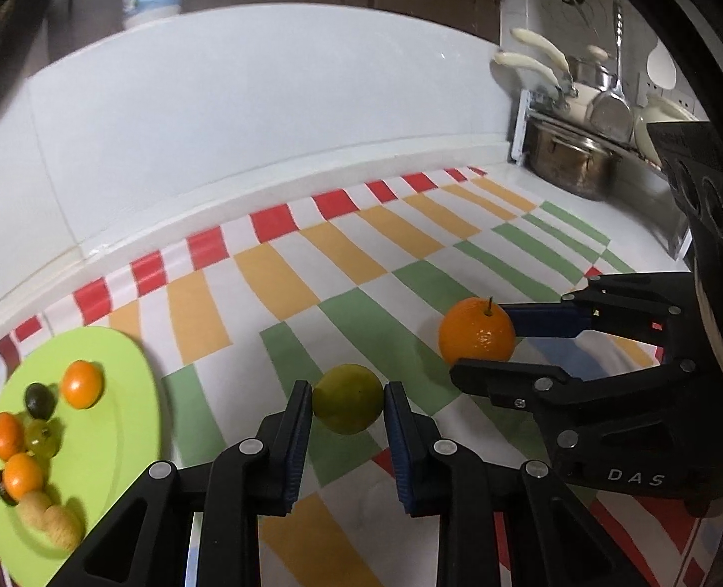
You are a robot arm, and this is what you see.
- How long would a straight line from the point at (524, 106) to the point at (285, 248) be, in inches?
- 21.1in.
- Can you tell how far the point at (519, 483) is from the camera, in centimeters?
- 6.1cm.
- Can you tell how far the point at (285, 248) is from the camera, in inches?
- 11.2in.
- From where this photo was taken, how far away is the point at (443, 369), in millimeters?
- 184mm.
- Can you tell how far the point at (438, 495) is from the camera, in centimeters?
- 6.4cm.
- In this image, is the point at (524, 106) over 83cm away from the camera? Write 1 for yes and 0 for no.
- 0
